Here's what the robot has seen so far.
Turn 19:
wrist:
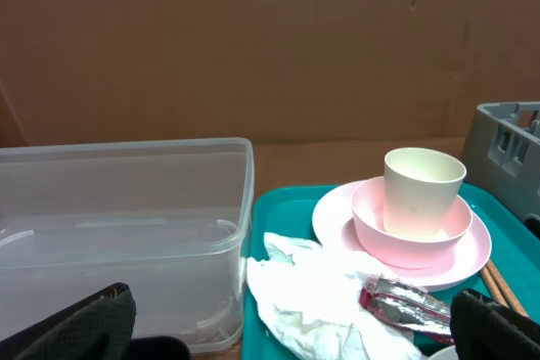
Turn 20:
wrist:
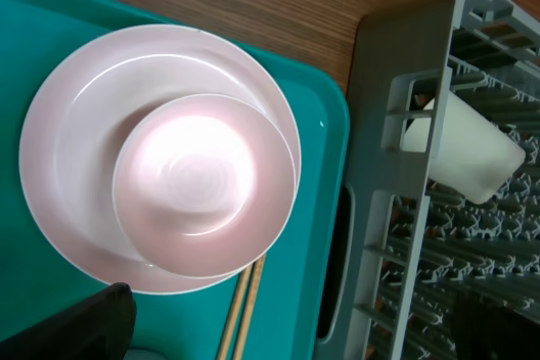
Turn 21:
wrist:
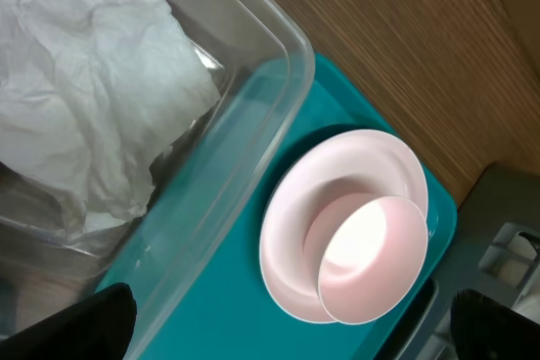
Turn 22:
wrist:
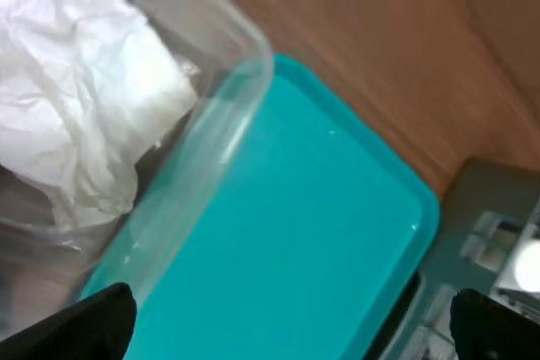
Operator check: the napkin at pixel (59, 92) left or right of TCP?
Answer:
Left
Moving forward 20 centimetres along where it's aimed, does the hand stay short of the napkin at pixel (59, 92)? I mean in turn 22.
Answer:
Nope
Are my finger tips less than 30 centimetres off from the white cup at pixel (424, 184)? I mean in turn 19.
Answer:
Yep
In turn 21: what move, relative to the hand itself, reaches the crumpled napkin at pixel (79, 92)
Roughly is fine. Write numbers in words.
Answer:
Eleven centimetres to the left, four centimetres up, ten centimetres forward
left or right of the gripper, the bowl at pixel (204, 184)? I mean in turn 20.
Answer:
Left
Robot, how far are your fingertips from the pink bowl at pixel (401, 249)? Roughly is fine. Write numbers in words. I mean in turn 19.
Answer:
Twenty-three centimetres
